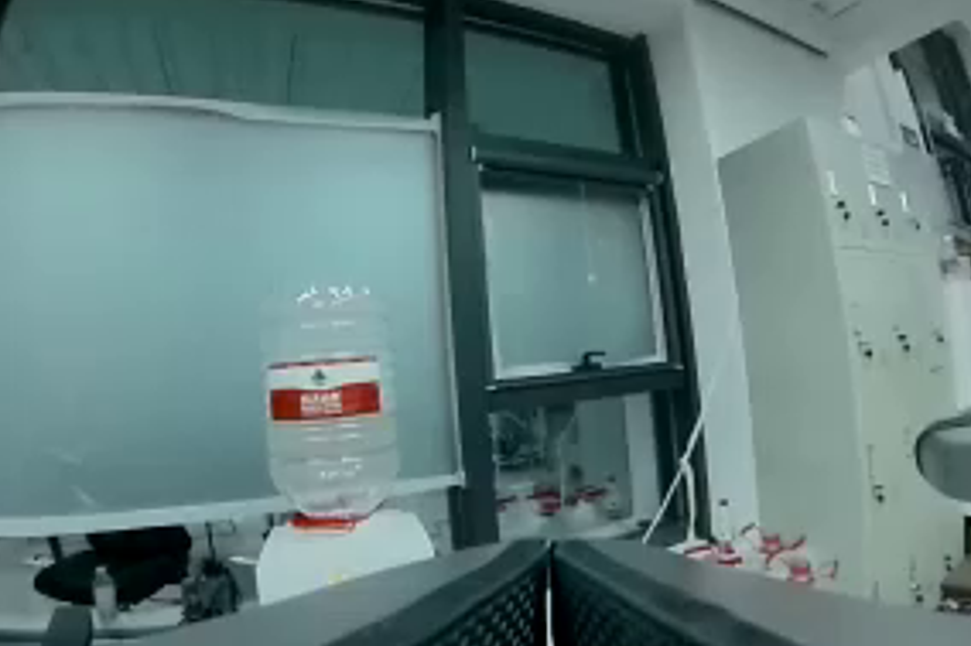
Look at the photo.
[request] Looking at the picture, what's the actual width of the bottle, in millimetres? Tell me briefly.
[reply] The width of the bottle is 206 millimetres.
